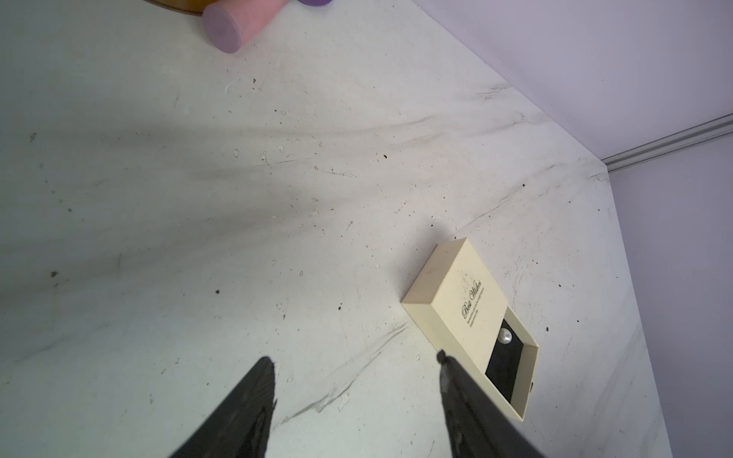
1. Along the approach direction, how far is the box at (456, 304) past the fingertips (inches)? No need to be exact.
4 inches
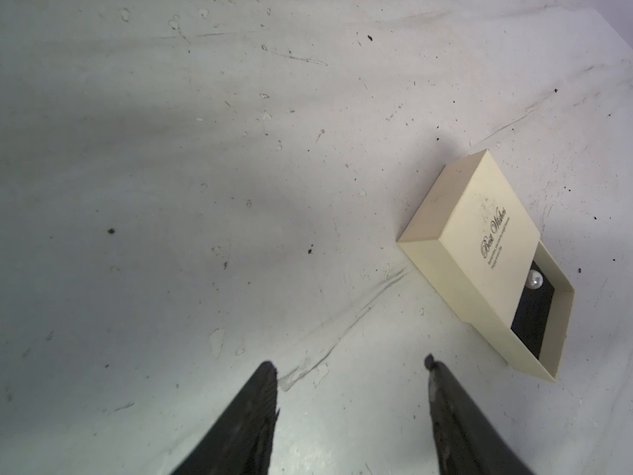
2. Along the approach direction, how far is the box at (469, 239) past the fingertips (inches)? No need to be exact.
3 inches
